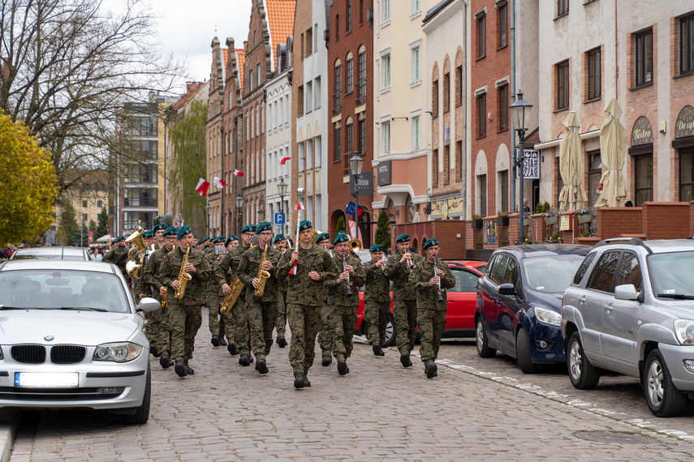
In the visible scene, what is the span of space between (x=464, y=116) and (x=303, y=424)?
29.7 meters

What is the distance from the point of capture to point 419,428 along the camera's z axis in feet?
30.5

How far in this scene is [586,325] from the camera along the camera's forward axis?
11844mm

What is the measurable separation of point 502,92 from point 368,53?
16792 millimetres

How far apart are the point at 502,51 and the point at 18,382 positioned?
27.6 meters

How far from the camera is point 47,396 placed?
8.80m

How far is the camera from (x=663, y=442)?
342 inches

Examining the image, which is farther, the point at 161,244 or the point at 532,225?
the point at 532,225

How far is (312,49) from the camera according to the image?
60875 millimetres

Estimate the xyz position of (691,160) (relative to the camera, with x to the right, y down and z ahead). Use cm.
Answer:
(758, -156, 2325)

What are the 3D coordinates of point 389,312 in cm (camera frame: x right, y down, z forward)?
(67, 130, 1681)

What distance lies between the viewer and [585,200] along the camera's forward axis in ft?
85.3

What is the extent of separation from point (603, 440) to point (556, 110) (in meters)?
22.8

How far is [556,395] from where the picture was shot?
38.9 ft

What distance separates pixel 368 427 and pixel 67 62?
31.4m

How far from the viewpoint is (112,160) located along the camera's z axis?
38688 millimetres

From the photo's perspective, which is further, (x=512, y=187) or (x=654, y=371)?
(x=512, y=187)

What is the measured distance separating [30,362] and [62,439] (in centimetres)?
70

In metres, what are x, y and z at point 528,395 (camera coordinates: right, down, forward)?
(2.05, 1.86, 11.92)

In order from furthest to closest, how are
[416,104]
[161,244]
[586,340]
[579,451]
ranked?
[416,104], [161,244], [586,340], [579,451]

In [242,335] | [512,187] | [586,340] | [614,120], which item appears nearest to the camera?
[586,340]

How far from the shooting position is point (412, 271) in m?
13.9

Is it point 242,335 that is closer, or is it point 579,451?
point 579,451
